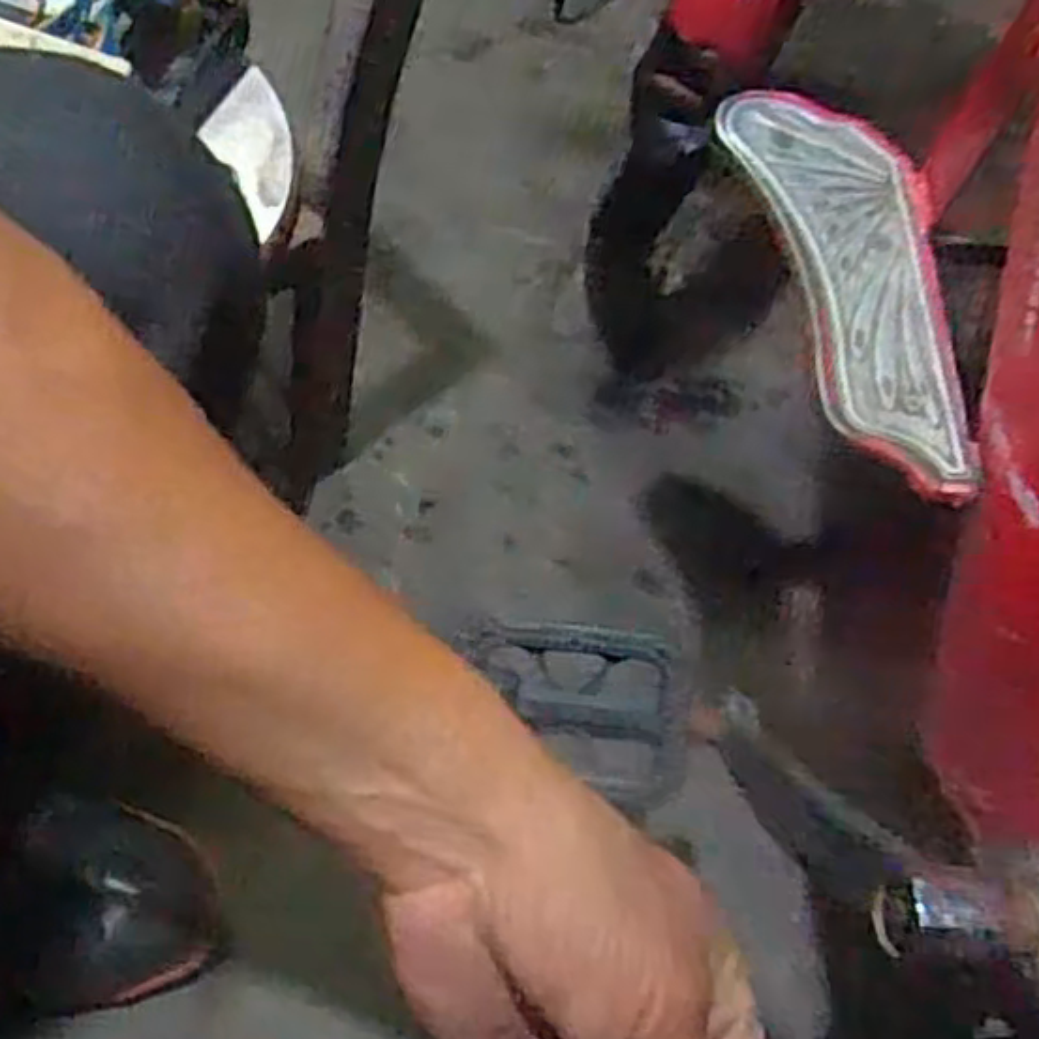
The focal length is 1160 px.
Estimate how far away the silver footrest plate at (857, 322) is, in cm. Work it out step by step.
Edges: (794, 96), (953, 503)
Actual size ≈ 16.5 cm
Size in pixels = √((953 − 794)² + (503 − 96)²) = 437 px
Distance from the camera = focal length × actual size / size in pixels = 1160 × 16.5 / 437 = 43.8 cm
